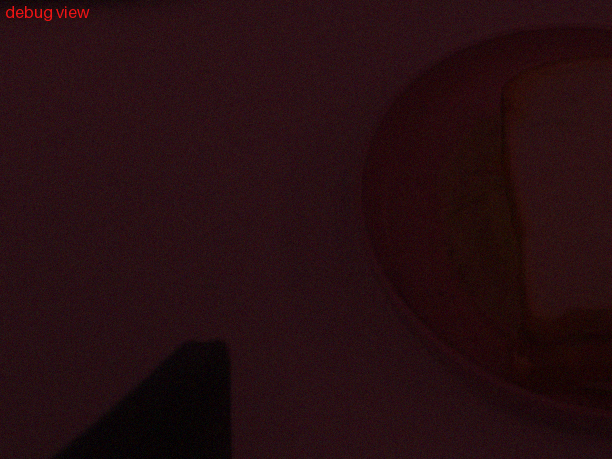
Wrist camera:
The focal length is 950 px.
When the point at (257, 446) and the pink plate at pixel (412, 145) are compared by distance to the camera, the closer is the point at (257, 446).
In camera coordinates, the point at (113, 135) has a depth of 47.7 centimetres.
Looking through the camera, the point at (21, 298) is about 42.6 centimetres away.
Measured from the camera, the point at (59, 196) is 45.8 centimetres away.
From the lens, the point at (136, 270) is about 42.9 centimetres away.
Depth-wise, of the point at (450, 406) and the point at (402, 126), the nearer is the point at (450, 406).
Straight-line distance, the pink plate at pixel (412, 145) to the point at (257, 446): 15.2 centimetres.
